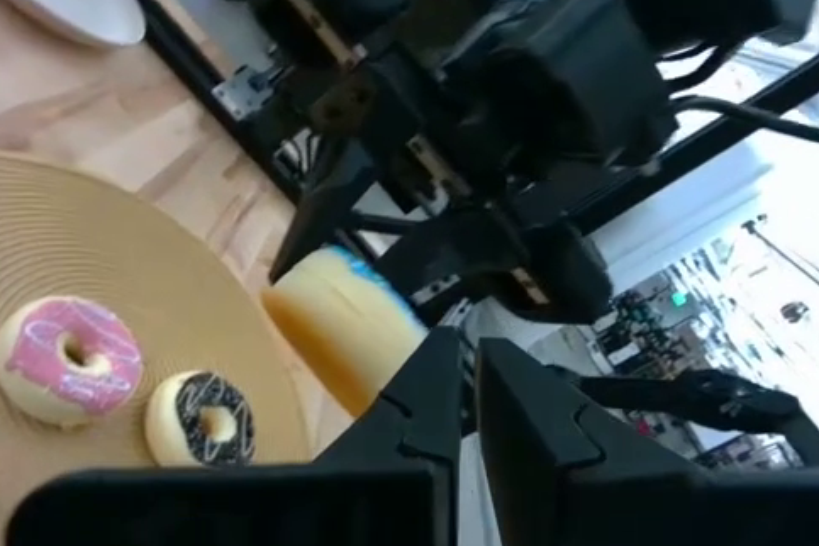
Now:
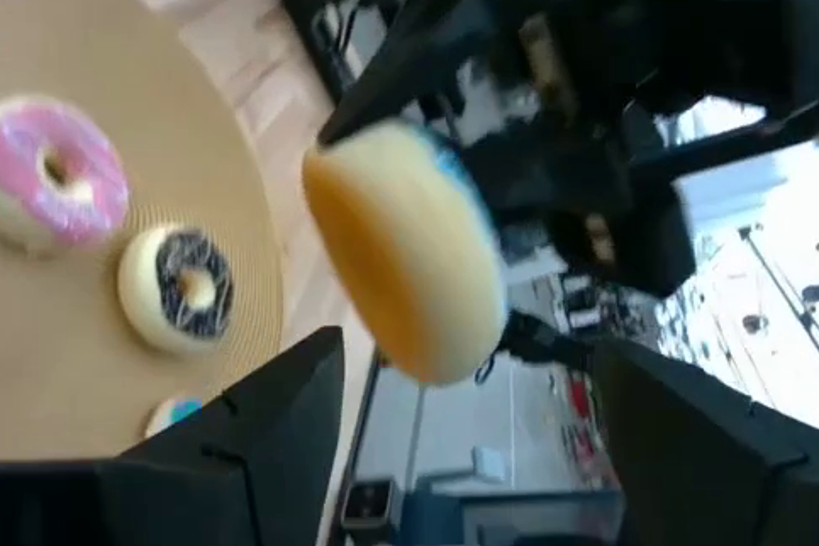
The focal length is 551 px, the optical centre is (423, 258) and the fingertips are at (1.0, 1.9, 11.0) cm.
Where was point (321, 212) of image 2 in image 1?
[286, 330]
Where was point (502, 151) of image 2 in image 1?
[417, 242]
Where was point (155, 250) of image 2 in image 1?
[173, 398]
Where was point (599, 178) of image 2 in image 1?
[496, 244]
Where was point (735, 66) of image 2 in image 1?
[561, 135]
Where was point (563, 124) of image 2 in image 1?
[468, 204]
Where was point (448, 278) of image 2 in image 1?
[379, 358]
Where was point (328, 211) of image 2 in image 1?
[289, 330]
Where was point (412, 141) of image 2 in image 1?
[330, 260]
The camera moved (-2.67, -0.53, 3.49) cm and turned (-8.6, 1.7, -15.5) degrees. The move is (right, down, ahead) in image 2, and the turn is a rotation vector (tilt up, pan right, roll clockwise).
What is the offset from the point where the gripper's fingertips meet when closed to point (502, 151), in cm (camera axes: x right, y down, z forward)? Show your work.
Same point in image 1: (417, 242)
Lens distortion: small
Corrected for the turn = (417, 242) rotated by (8.6, -1.7, 15.5) degrees = (416, 156)
Shift in x = 416 - 502 = -86 px
Pixels from centre = 416 - 423 = -7 px
Depth = (focal length * move right - pixels from centre * move ahead) / shift = (551 * (-2.67) - (-7) * 3.49) / (-86) = (-1471.17 - (-24.43)) / (-86) = -1446.74 / (-86) = 16.8 cm
Right of the camera = (x - centre x) * depth / focal length = (502 - 423) * 16.8 / 551 = 2.4 cm
Down from the camera = (y - centre y) * depth / focal length = (151 - 258) * 16.8 / 551 = -3.3 cm
From the fingertips = (right, down, depth) - fingertips = (2.4, -3.3, 16.8) - (1.0, 1.9, 11.0) = (1.4, -5.2, 5.8) cm
Between the fingers? no
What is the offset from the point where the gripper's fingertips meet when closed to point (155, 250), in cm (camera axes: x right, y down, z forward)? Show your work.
Same point in image 1: (173, 398)
Lens distortion: small
Corrected for the turn = (173, 398) rotated by (8.6, -1.7, 15.5) degrees = (140, 242)
Shift in x = 140 - 155 = -15 px
Pixels from centre = 140 - 423 = -283 px
Depth = (focal length * move right - pixels from centre * move ahead) / shift = (551 * (-2.67) - (-283) * 3.49) / (-15) = (-1471.17 - (-987.67)) / (-15) = -483.5 / (-15) = 32.2 cm
Right of the camera = (x - centre x) * depth / focal length = (155 - 423) * 32.2 / 551 = -15.7 cm
Down from the camera = (y - centre y) * depth / focal length = (250 - 258) * 32.2 / 551 = -0.5 cm
From the fingertips = (right, down, depth) - fingertips = (-15.7, -0.5, 32.2) - (1.0, 1.9, 11.0) = (-16.7, -2.4, 21.2) cm
Between the fingers? no
